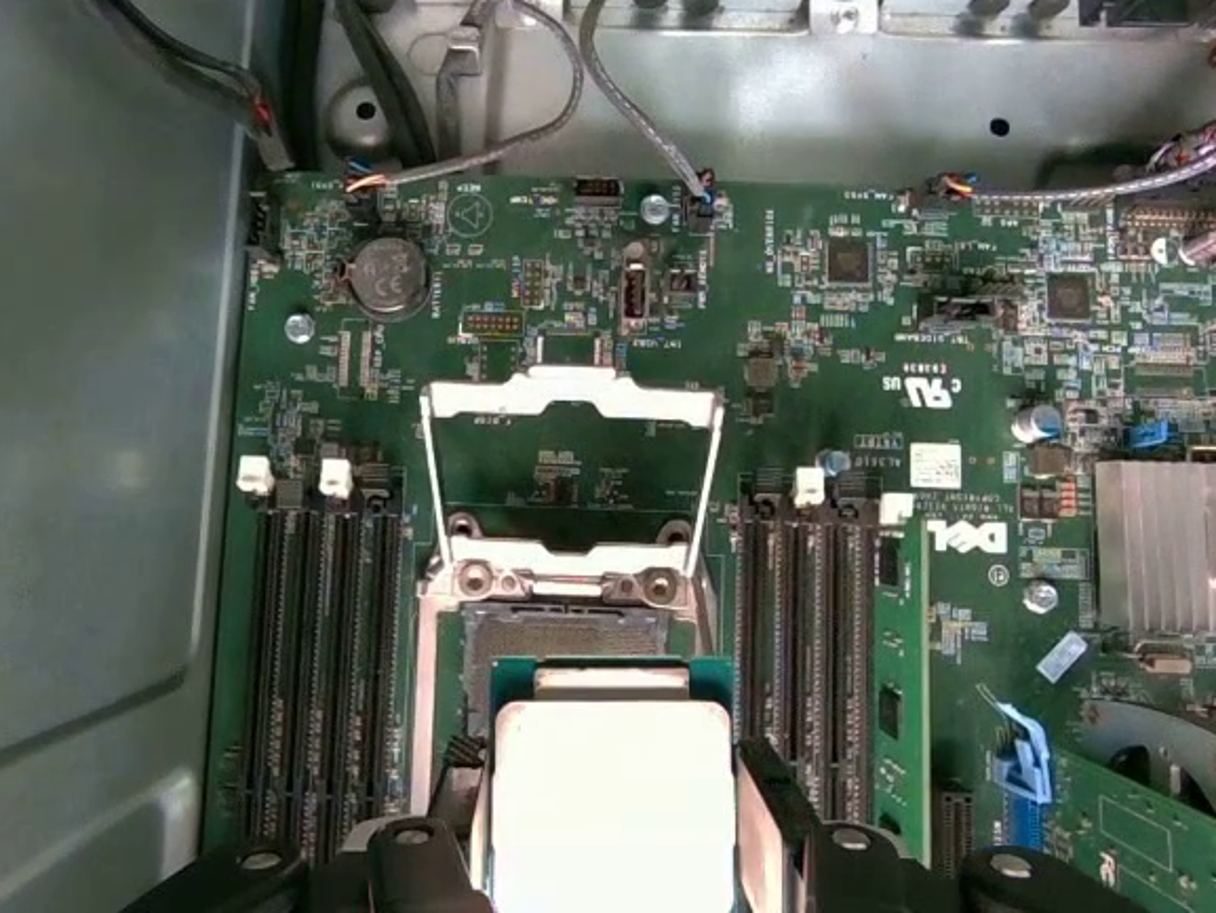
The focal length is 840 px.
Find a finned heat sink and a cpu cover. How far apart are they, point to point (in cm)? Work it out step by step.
Finned heat sink: at (1164, 545), depth ≈ 20.1 cm
Cpu cover: at (574, 397), depth ≈ 16.7 cm
Offset in the image plane ≈ 14.9 cm
Depth offset = 20.1 - 16.7 = 3.4 cm
Straight-line distance = sqrt(offset in the image plane^2 + depth offset^2) = sqrt(14.9^2 + 3.4^2) = 15.3 cm
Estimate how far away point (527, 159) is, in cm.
24.0
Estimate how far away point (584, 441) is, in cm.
21.9
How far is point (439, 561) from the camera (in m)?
0.213
